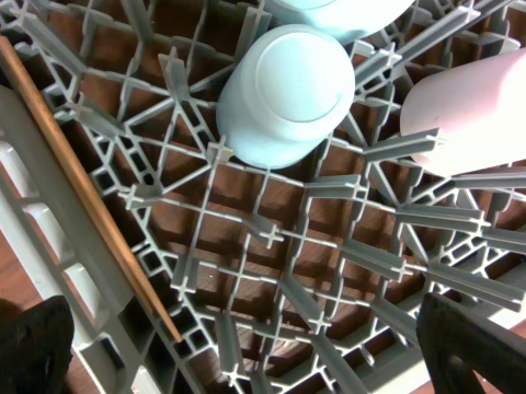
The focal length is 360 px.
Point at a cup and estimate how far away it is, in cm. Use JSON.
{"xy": [503, 109], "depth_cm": 18.6}
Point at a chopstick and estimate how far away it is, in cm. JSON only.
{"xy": [77, 174], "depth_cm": 24.0}
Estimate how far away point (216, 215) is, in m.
0.262
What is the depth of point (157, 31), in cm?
26.4
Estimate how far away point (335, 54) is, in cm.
17.1
